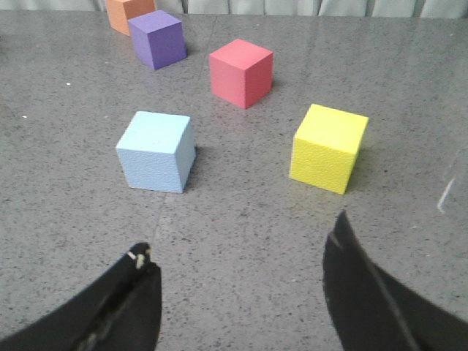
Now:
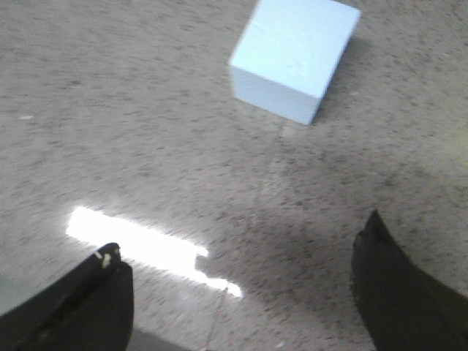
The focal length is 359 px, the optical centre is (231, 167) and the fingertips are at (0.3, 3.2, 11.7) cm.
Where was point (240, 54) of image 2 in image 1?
[122, 142]
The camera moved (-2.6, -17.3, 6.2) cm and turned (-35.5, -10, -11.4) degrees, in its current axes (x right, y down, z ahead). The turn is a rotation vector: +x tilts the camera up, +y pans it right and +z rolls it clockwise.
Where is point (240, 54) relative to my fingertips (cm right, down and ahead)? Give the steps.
Same point in image 1: (122, 142)
Lens distortion: small
Without the rotation = (122, 142) rotated by (35.5, 10, 11.4) degrees = (202, -144)
Parallax in y = -144 − 54 = -198 px
Pixels from centre = -144 − 167 = -311 px
Depth = (focal length × move down − pixels from centre × move ahead) ÷ parallax = (359 × (-17.3) − (-311) × 6.2) ÷ (-198) = (-6210.7 − (-1928.2)) ÷ (-198) = -4282.5 ÷ (-198) = 21.6 cm
Right of the camera = (x − centre x) × depth ÷ focal length = (240 − 231) × 21.6 ÷ 359 = 0.5 cm
Down from the camera = (y − centre y) × depth ÷ focal length = (54 − 167) × 21.6 ÷ 359 = -6.8 cm
From the fingertips = (right, down, depth) − fingertips = (0.5, -6.8, 21.6) − (0.3, 3.2, 11.7) = (0.2, -10.0, 9.9) cm
Would closing now pinch that exact spot? no
